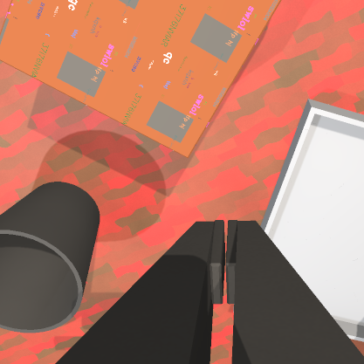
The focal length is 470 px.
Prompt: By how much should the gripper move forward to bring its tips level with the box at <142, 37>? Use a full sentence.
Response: The remaining forward travel before the fingers are even with the box at <142, 37> is 14.5 centimetres.

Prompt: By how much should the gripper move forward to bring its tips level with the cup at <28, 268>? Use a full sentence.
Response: The remaining forward travel before the fingers are even with the cup at <28, 268> is 20.0 centimetres.

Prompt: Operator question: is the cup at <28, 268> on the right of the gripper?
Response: nope

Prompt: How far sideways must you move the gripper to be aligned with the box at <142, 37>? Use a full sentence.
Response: For the fingers to line up with the box at <142, 37>, the hand should shift 4.7 centimetres left.

